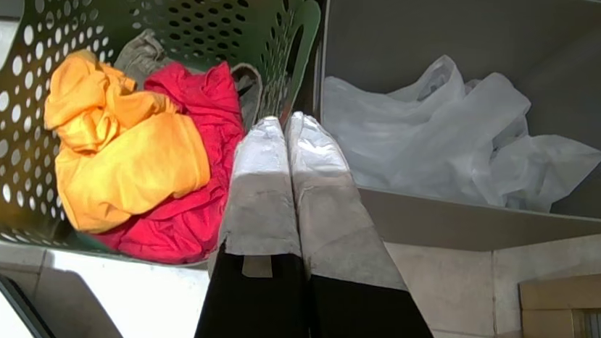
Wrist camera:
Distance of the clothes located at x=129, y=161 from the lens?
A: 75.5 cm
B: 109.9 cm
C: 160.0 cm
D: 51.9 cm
D: 51.9 cm
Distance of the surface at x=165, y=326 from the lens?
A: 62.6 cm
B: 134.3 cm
A: 62.6 cm
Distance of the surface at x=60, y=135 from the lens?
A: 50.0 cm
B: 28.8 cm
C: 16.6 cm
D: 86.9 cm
A: 50.0 cm
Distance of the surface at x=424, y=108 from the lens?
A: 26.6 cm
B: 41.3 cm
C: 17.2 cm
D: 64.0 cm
D: 64.0 cm
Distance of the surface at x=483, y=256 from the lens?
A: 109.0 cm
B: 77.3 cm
B: 77.3 cm
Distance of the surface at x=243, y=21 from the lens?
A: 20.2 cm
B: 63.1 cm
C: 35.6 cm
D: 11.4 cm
B: 63.1 cm
